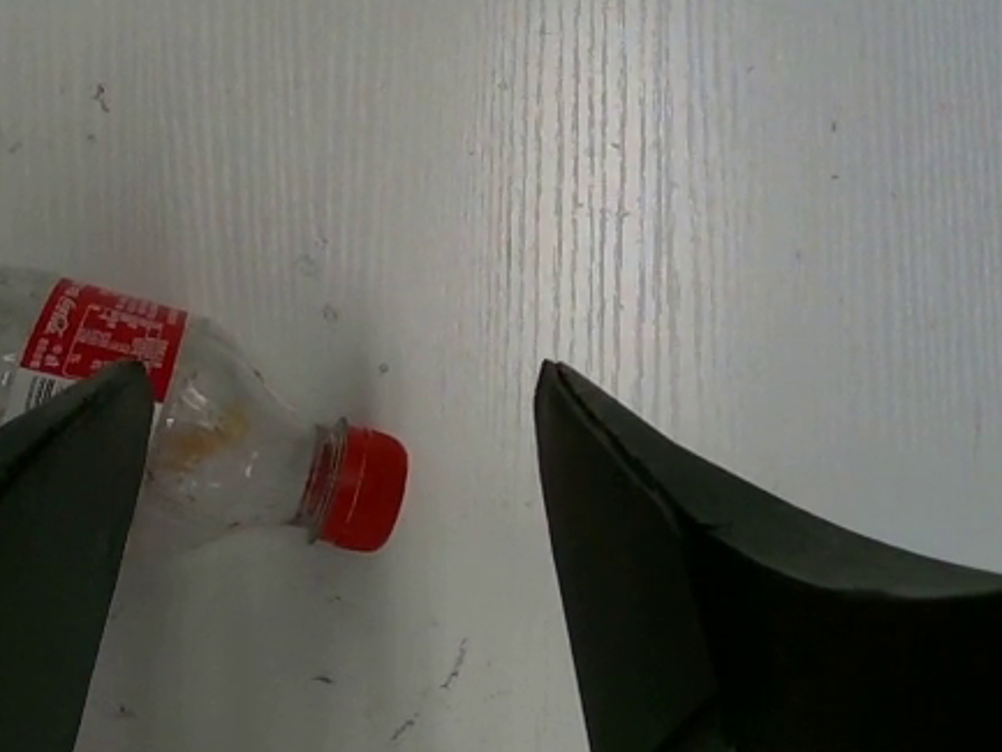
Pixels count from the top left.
> Range to the red cap?
[A] 11.0 cm
[B] 21.8 cm
[B]
> How wide is the red cap from the gripper's point of view?
[A] 3.3 cm
[B] 1.7 cm
[B]
> How long is the red cap at its longest point?
[A] 2.9 cm
[B] 4.6 cm
[A]
